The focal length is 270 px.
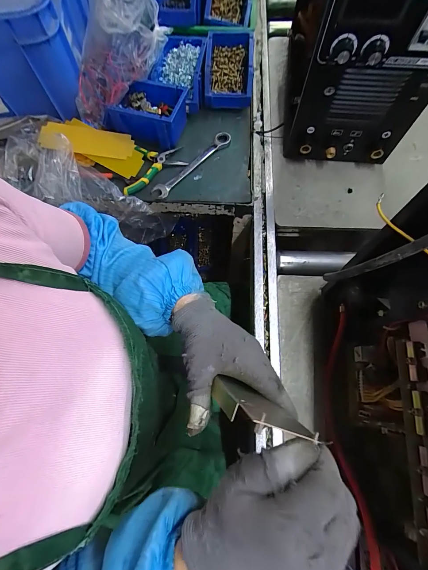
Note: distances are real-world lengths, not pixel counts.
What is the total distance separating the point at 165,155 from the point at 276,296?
36.1 cm

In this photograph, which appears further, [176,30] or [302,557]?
[176,30]

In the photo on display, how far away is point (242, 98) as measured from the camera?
0.574 meters

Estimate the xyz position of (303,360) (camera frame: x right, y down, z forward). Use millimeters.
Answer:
(141, 118, 431)

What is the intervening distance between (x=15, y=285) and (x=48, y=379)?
7.1 cm

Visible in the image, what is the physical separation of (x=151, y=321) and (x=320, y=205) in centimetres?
40.4

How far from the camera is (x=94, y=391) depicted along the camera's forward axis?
0.222 metres

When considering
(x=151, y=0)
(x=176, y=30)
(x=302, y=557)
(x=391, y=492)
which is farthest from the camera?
(x=176, y=30)

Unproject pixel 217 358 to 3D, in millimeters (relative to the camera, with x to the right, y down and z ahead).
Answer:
(3, 72, 267)

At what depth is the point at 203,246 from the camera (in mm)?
878

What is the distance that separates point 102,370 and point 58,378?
0.037m

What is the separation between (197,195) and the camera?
0.518 m

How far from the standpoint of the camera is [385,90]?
16.87 inches

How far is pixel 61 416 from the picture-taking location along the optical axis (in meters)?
0.196

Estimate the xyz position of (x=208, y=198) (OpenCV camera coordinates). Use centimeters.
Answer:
(-1.2, -16.9, 51.4)

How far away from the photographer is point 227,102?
58.3cm

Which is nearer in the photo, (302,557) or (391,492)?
(302,557)

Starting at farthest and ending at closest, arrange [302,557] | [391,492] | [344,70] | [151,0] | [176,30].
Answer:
[176,30] → [151,0] → [344,70] → [391,492] → [302,557]

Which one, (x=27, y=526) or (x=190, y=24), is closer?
(x=27, y=526)

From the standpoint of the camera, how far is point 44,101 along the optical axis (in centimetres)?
52.4

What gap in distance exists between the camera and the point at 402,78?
1.341ft

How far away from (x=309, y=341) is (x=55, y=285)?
0.373 metres

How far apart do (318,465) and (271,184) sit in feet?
1.620
